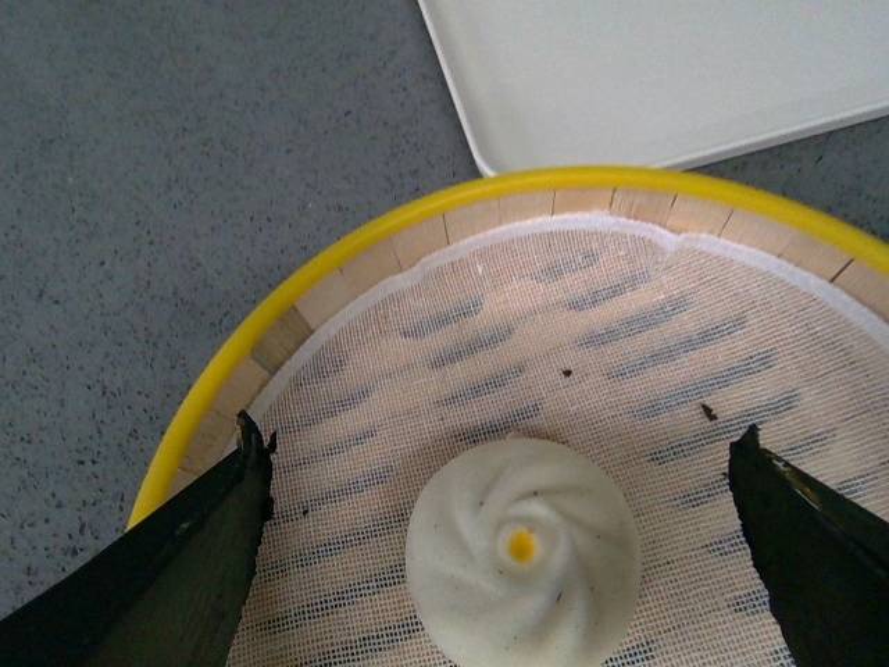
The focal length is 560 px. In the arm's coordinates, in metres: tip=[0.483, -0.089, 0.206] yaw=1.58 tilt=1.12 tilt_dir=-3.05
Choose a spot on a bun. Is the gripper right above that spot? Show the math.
Bun: at (524, 560)
Spot straight below the gripper: (508, 495)
Error right in the image: about 0.002 m
Error up in the image: about -0.015 m
Image right, in the arm's axes = (cos(yaw), sin(yaw)) = (cos(1.58), sin(1.58)) = (-0.009, 1.000)
Image up, in the arm's axes = (-sin(yaw), cos(yaw)) = (-1.000, -0.009)
Move = error right * image right + error up * image up = 0.002 * (-0.009, 1.000) + (-0.015) * (-1.000, -0.009) = (0.015, 0.002) m
Target = tip + move = (0.483, -0.089) + (0.015, 0.002) = (0.498, -0.087) m
Distance to move = sqrt(0.015^2 + 0.002^2) = 0.015 m
Lined up (within 0.02 m)? 0.015 < 0.02, so yes
